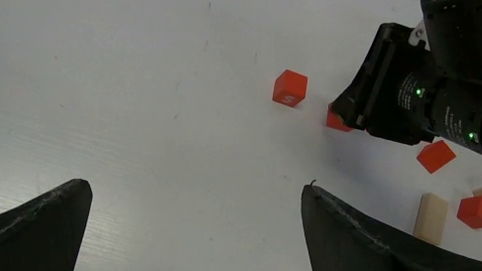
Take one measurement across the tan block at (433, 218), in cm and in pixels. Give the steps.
Physical size: about 3.6 cm
Edge pixels: (417, 215), (445, 221)
Size in pixels = sqrt((445 - 417)^2 + (221 - 215)^2) = 29 px
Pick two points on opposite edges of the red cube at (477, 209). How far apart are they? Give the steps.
Physical size: about 4.1 cm
Edge pixels: (474, 227), (481, 196)
Size in pixels = sqrt((481 - 474)^2 + (227 - 196)^2) = 32 px
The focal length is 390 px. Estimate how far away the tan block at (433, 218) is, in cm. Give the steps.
Distance = focal length * physical size / size in pixels = 390 * 3.6 / 29 = 48.4 cm
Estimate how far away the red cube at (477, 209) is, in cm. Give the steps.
Distance = focal length * physical size / size in pixels = 390 * 4.1 / 32 = 50.0 cm
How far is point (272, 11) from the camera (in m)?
0.51
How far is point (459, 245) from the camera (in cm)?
49.0
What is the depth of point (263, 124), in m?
0.46
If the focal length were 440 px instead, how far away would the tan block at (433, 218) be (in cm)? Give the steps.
Distance = focal length * physical size / size in pixels = 440 * 3.6 / 29 = 54.6 cm
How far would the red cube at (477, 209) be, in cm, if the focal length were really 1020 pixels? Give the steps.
Distance = focal length * physical size / size in pixels = 1020 * 4.1 / 32 = 130.7 cm
